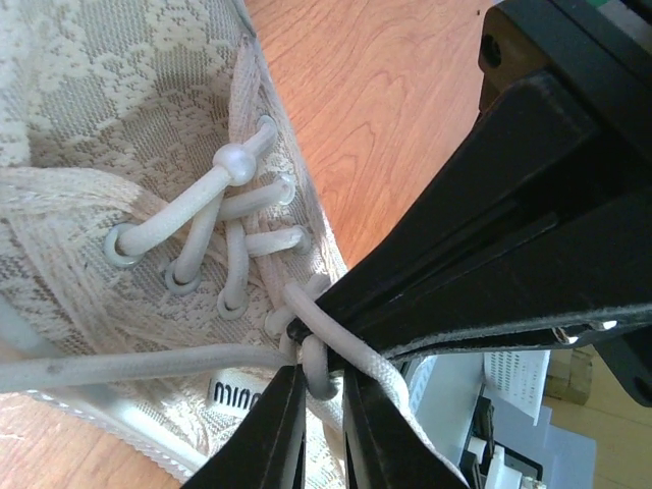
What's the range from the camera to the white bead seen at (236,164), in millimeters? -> 88 millimeters.
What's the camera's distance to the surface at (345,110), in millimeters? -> 229 millimeters.
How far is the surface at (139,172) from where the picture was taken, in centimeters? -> 9.4 centimeters.
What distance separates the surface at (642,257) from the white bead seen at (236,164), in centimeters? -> 7.7 centimeters.
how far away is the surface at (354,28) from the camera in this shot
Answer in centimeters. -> 22.4 centimeters.
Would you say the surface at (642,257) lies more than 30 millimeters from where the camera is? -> Yes.
